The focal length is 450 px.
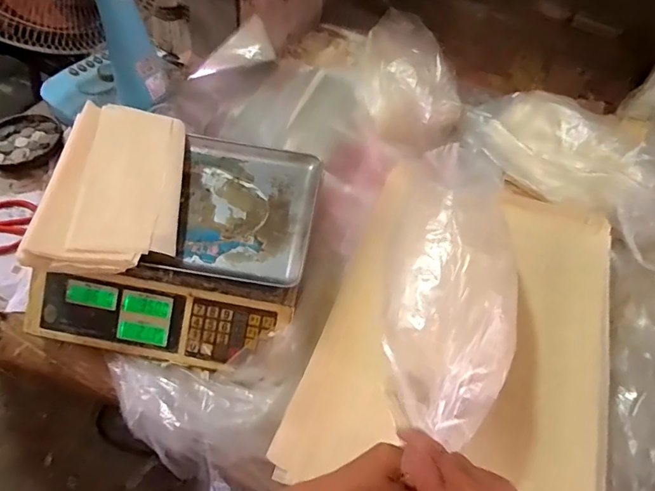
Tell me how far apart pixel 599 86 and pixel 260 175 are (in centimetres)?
86.2

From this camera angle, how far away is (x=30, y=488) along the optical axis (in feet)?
2.985

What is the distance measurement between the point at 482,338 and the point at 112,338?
439 mm

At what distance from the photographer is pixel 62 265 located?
1.661 feet

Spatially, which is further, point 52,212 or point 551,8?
point 551,8

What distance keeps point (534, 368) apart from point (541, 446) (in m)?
0.091

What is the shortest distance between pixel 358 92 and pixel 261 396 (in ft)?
2.103

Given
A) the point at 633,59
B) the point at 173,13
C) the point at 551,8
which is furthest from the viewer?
the point at 551,8

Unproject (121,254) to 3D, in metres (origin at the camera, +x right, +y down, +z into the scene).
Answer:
(-0.234, 0.010, 0.518)

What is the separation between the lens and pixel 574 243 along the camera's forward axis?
66.7 centimetres

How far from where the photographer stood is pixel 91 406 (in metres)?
0.976

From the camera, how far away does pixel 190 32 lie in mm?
943

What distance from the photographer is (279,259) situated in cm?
58.2

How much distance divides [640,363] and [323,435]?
1.420 feet

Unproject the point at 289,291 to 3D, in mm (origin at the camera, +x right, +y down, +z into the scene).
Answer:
(-48, 59, 579)

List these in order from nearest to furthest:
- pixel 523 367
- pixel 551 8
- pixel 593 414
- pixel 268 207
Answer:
pixel 593 414 < pixel 523 367 < pixel 268 207 < pixel 551 8

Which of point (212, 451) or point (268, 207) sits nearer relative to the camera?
point (212, 451)

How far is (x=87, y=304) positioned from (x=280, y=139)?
43.0 cm

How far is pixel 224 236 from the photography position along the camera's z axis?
59.4 centimetres

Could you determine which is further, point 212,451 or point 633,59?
point 633,59

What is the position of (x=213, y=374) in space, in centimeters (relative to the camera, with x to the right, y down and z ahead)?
(-14.2, 16.1, 56.6)

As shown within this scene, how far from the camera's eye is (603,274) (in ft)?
2.047

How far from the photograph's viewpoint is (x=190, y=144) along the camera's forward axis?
0.671 meters
